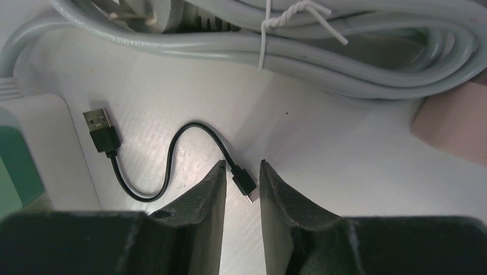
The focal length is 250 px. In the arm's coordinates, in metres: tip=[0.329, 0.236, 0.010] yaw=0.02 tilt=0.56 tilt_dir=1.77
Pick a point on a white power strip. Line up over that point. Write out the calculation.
White power strip: at (36, 114)
Going straight down, the gripper lands at: (243, 164)
Error right in the image ≈ -0.109 m
Error up in the image ≈ 0.033 m
Image right, in the arm's axes = (cos(yaw), sin(yaw)) = (cos(0.02), sin(0.02)) = (1.000, 0.020)
Image up, in the arm's axes = (-sin(yaw), cos(yaw)) = (-0.020, 1.000)
Move = error right · image right + error up · image up = -0.109 · (1.000, 0.020) + 0.033 · (-0.020, 1.000) = (-0.110, 0.031) m
Goal = tip + move = (0.329, 0.236) + (-0.110, 0.031) = (0.219, 0.267) m
Distance to move = √((-0.110)² + 0.031²) = 0.114 m
Already lined up (within 0.02 m)? 0.114 ≥ 0.02, so no
